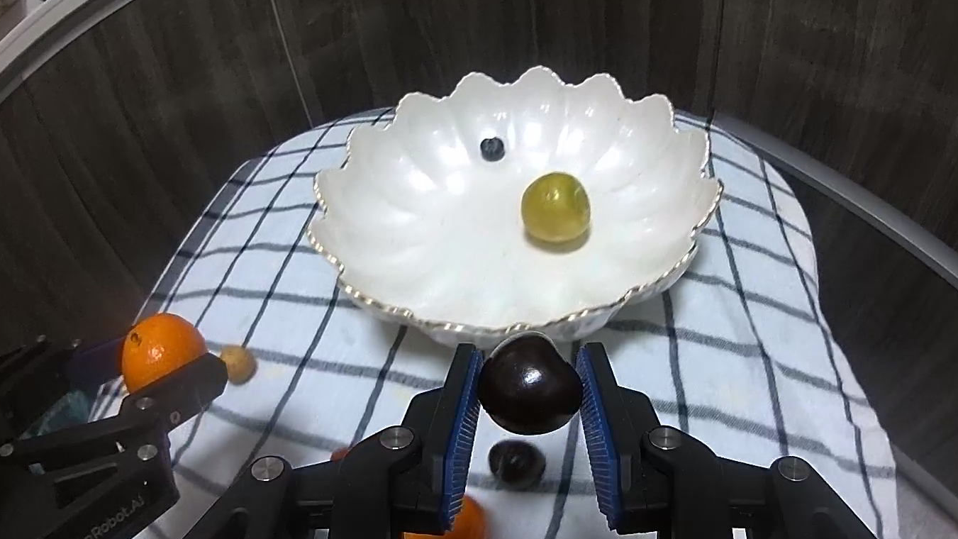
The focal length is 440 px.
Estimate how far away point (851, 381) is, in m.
0.21
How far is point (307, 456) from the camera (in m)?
0.21
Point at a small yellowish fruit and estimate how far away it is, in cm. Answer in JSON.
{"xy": [238, 362], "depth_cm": 24.0}
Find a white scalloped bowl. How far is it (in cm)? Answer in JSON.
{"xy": [396, 245], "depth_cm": 32.1}
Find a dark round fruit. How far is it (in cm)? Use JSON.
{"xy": [530, 391], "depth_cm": 10.6}
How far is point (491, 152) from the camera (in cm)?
39.1
